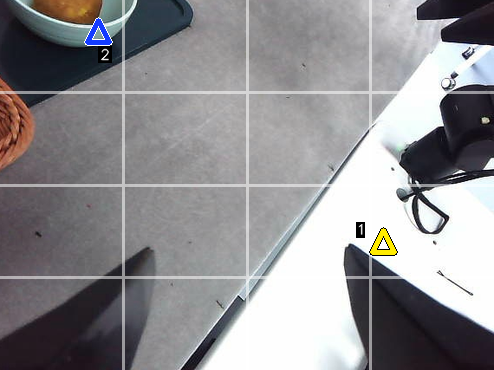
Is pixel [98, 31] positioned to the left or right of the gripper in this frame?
left
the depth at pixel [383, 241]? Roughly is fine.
roughly 462 millimetres
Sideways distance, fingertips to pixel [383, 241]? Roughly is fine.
154 millimetres right
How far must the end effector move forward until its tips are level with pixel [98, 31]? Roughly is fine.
roughly 268 millimetres
